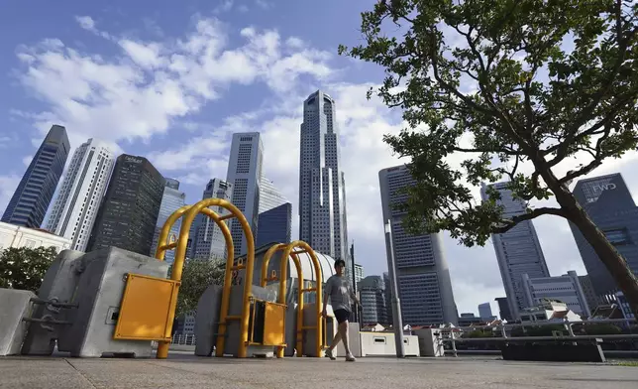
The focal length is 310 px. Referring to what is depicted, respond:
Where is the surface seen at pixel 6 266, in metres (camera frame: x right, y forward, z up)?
(-25.71, 25.75, -5.91)

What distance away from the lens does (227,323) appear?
272 inches

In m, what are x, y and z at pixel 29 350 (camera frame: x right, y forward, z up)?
(-4.06, 4.39, -2.19)

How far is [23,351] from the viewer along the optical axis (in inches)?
173

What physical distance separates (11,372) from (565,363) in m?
9.19

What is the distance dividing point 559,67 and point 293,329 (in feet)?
29.6

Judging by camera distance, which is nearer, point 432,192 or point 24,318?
point 24,318

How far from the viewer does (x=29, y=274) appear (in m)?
26.4

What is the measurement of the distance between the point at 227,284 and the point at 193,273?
2585 cm

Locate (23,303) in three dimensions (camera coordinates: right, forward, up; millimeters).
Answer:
(-4099, 4340, -1504)

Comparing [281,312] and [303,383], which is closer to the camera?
[303,383]

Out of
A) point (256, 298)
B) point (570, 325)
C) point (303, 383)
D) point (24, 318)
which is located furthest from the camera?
point (570, 325)

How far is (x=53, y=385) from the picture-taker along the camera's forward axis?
5.31ft

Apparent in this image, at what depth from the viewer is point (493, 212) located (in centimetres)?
850

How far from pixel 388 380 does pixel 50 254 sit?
120 ft

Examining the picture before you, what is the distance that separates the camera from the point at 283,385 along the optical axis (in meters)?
2.09

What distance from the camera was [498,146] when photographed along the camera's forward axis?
30.3 feet

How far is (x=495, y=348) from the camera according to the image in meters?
13.5

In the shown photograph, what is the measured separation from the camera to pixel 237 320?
675 centimetres

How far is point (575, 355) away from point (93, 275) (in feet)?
34.4

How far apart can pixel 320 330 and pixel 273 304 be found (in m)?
1.99

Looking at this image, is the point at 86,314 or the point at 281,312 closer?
the point at 86,314

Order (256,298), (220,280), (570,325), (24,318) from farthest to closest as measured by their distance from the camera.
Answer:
1. (220,280)
2. (570,325)
3. (256,298)
4. (24,318)
